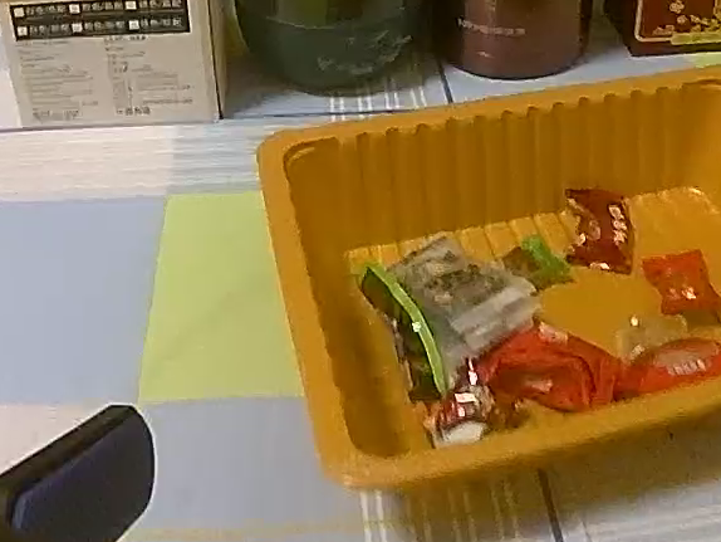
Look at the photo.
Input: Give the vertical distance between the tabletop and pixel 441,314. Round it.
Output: 3 cm
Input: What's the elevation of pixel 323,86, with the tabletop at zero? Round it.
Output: 0 cm
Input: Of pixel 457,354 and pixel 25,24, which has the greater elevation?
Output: Pixel 25,24
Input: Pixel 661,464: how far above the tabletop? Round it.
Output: 0 cm
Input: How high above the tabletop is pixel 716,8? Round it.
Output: 4 cm
